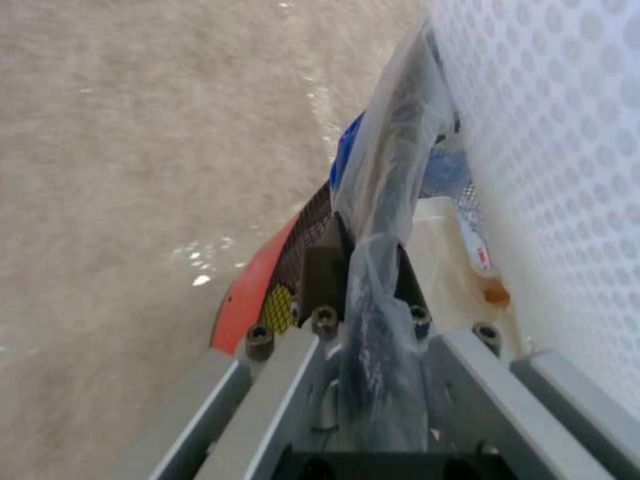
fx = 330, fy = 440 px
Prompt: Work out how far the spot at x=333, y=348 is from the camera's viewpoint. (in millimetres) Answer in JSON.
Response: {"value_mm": 95}

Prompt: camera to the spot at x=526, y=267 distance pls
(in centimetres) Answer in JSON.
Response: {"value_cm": 12.4}

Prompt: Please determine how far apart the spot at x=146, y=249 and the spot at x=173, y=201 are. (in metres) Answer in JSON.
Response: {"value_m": 0.054}

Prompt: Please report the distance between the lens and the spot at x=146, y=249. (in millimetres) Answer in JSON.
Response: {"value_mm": 361}

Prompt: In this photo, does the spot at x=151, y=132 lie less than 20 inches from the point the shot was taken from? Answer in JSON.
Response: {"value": true}

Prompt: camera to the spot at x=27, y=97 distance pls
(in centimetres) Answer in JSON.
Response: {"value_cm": 34.5}

